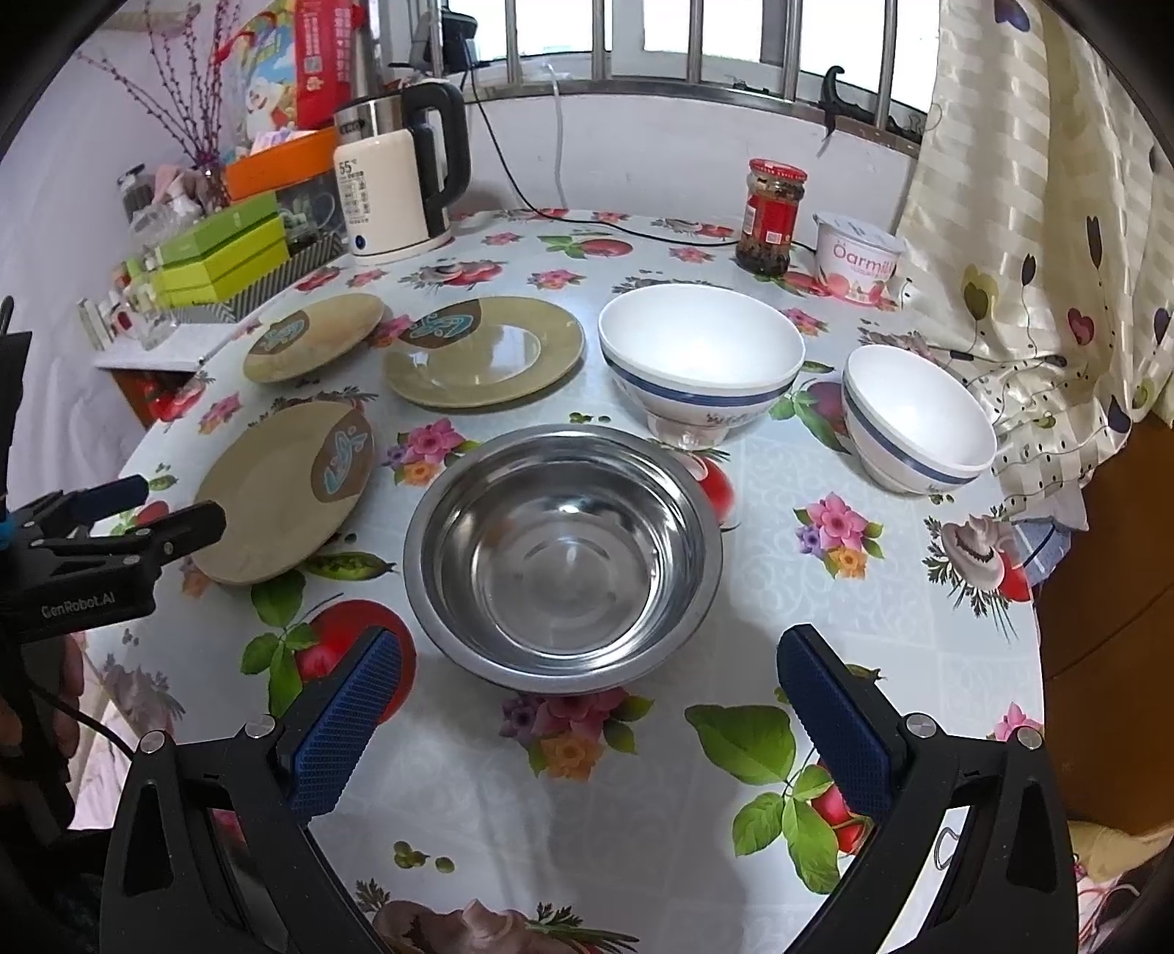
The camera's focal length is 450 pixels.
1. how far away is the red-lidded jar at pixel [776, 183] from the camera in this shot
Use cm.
about 35.6 cm
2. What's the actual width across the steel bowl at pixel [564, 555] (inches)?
about 5.1 in
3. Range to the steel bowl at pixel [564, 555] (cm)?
about 21.7 cm
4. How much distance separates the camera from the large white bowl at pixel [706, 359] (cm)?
about 26.2 cm
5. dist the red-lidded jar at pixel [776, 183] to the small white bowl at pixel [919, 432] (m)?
about 0.305 m
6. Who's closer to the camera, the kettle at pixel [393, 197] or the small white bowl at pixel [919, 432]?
the small white bowl
